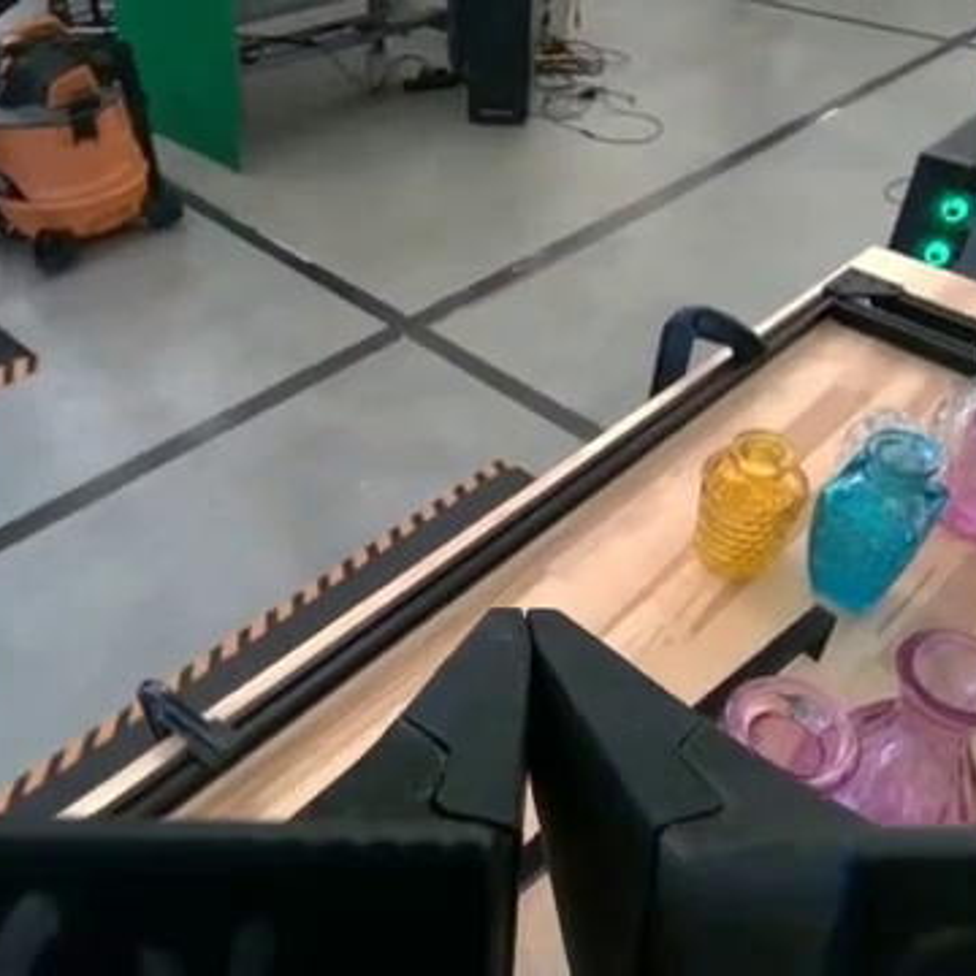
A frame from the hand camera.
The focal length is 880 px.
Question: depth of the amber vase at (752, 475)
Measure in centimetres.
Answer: Measured from the camera, the amber vase at (752, 475) is 59.3 centimetres away.

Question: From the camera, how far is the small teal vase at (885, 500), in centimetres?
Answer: The small teal vase at (885, 500) lies at roughly 55.6 centimetres from the camera.

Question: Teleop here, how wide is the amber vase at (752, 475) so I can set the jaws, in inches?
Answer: The breadth of the amber vase at (752, 475) is about 2.7 inches.

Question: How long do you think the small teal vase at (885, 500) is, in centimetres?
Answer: The overall length of the small teal vase at (885, 500) works out to 13.0 centimetres.

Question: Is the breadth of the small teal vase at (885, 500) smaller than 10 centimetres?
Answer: yes

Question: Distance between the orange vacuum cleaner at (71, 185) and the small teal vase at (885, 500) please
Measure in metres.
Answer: The real-world distance between the orange vacuum cleaner at (71, 185) and the small teal vase at (885, 500) is approximately 2.780 metres.

